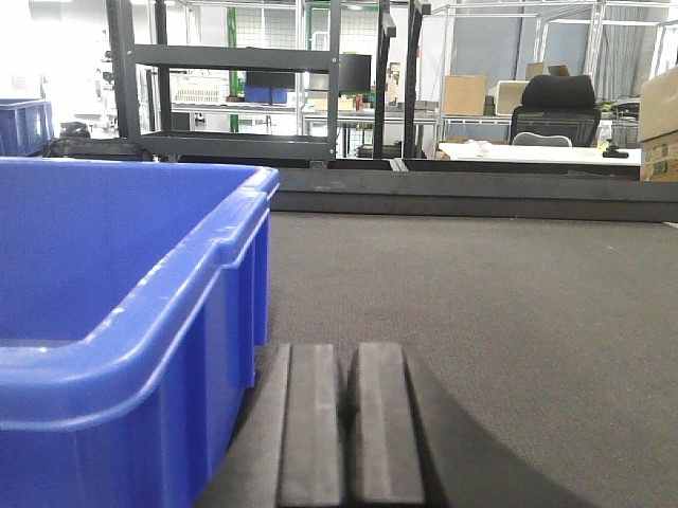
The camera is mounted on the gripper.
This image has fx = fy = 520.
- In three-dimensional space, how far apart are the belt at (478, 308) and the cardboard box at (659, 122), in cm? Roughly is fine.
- Just about 86 centimeters.
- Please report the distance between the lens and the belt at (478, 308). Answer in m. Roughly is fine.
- 0.60 meters or so.
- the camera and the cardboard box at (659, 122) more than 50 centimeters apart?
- yes
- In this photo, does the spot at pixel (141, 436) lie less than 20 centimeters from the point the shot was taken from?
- yes
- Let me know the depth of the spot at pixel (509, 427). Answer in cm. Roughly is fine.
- Approximately 39 centimeters.
